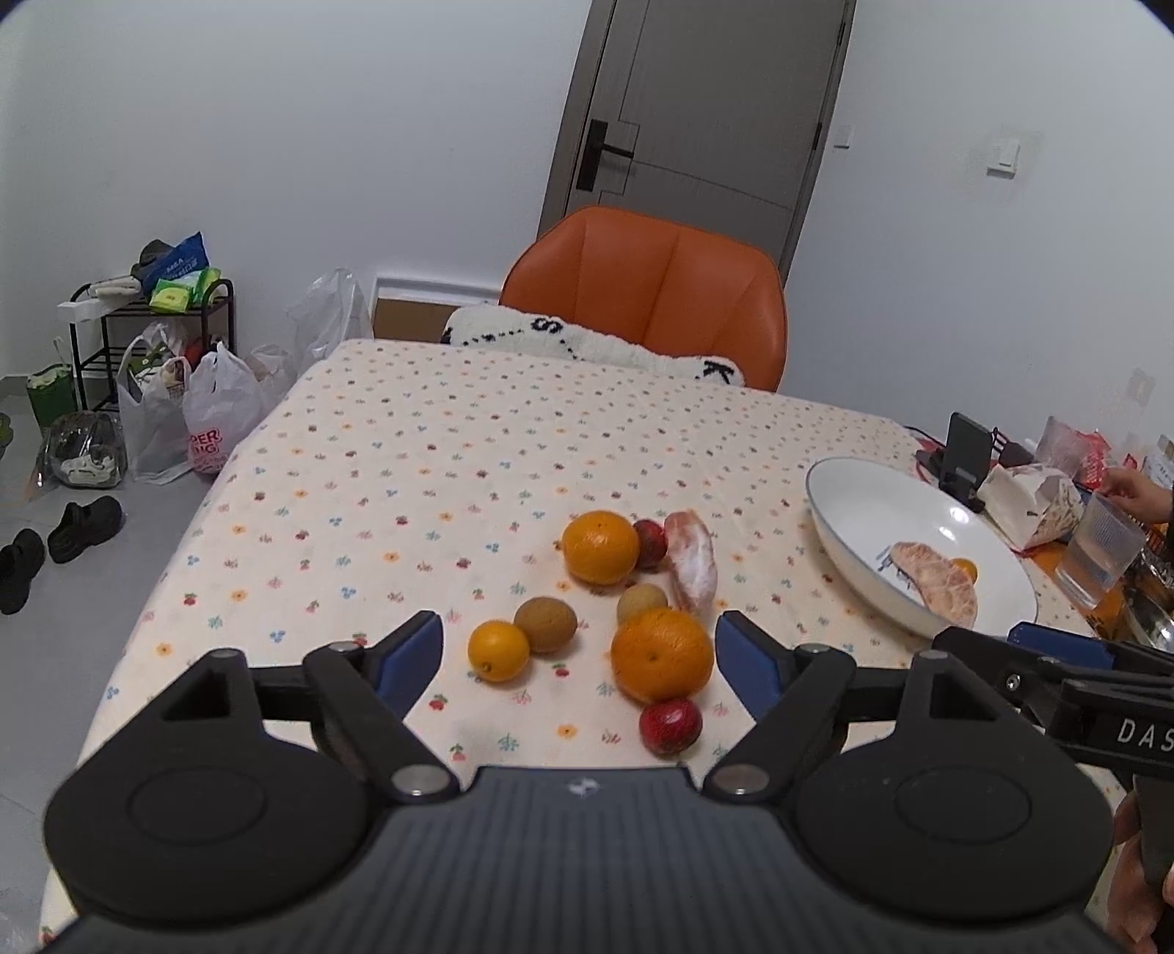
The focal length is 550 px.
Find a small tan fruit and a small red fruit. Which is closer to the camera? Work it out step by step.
Small tan fruit: pixel (548, 621), depth ≈ 23.1 cm
Small red fruit: pixel (670, 726), depth ≈ 19.7 cm
Compare the depths: 19.7 < 23.1
Closer to the camera: small red fruit
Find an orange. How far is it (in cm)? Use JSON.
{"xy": [662, 654], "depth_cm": 21.2}
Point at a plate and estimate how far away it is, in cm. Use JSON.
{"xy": [866, 505], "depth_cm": 40.6}
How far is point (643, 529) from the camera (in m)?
0.300
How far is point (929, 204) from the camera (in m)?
1.092
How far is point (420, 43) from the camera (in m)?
1.194
